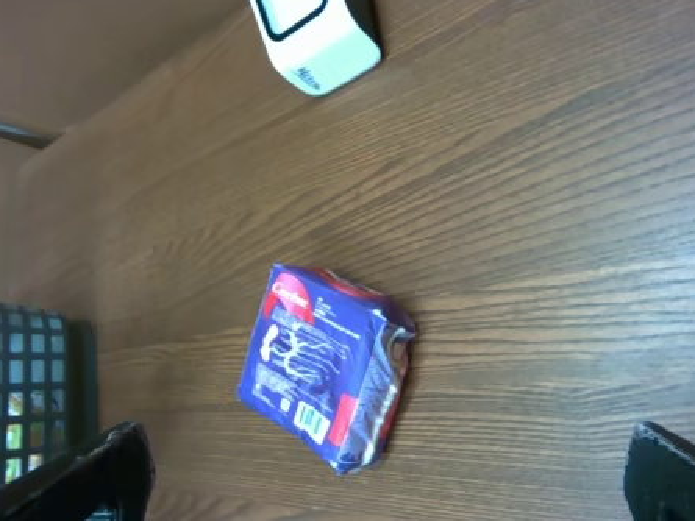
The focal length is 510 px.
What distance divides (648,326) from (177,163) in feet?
1.81

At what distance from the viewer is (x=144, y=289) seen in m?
0.65

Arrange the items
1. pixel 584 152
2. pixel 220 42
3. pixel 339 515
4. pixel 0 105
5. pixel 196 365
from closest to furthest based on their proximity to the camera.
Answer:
pixel 584 152 < pixel 339 515 < pixel 196 365 < pixel 220 42 < pixel 0 105

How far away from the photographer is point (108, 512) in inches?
3.34

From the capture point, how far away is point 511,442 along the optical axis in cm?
32.9

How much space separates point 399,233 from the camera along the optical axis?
41.2 centimetres

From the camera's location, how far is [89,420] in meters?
0.67

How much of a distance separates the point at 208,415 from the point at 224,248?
176 millimetres

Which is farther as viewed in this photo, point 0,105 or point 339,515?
point 0,105

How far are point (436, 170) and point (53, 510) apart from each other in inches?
14.19

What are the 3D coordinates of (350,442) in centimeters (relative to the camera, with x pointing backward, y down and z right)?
(-34.7, 12.5, 0.3)

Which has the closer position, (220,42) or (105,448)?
(105,448)

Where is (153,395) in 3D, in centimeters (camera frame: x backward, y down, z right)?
(-60.5, 15.7, -22.4)

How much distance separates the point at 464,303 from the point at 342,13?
24.9cm

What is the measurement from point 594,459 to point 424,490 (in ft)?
0.41

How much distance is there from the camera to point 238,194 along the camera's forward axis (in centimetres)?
55.5

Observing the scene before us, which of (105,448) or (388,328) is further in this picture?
(388,328)

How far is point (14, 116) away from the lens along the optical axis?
0.91 meters

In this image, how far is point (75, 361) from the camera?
2.242 feet

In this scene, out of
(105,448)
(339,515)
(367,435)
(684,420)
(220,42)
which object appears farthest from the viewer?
(220,42)

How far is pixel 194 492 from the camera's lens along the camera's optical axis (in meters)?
0.54

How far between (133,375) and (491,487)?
0.47 metres

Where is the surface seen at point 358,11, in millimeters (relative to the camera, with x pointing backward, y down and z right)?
(-423, -208, 10)
